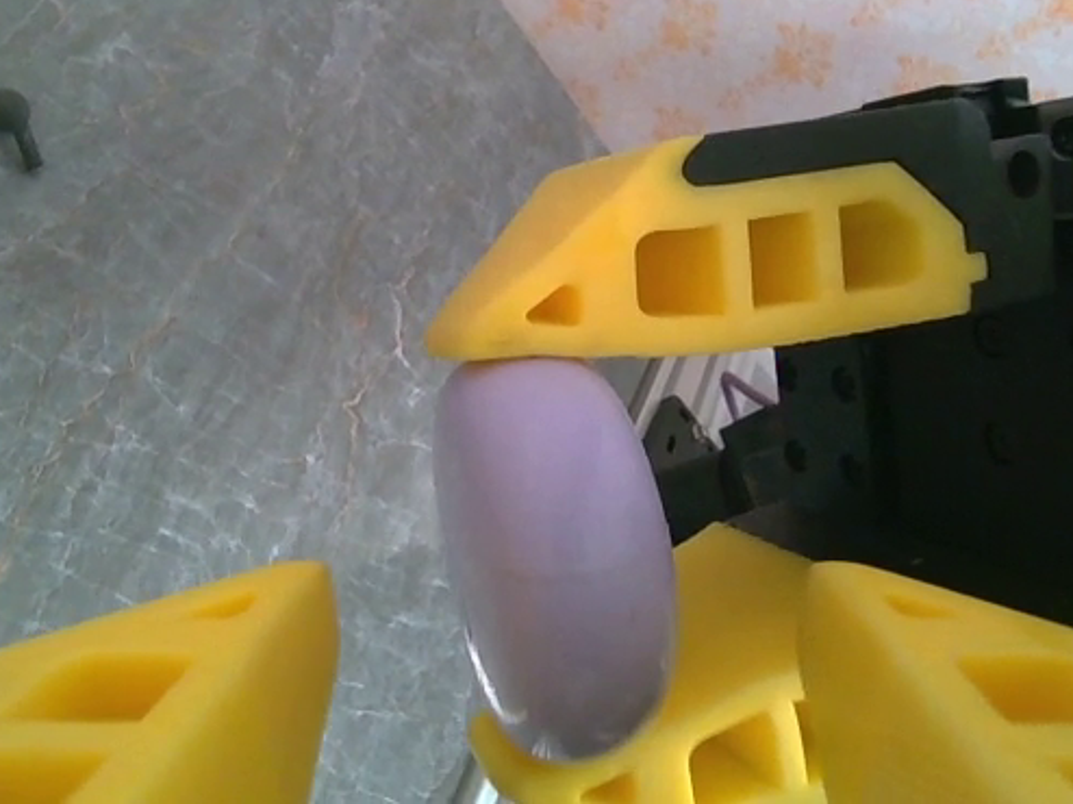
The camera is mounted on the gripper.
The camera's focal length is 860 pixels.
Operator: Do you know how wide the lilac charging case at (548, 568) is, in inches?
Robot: 0.9in
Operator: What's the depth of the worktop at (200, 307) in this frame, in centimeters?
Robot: 35.7cm
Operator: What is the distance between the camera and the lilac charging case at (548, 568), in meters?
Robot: 0.082m
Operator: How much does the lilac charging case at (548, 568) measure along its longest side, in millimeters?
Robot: 41mm
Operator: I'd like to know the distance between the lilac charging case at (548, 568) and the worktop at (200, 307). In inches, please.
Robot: 12.3in
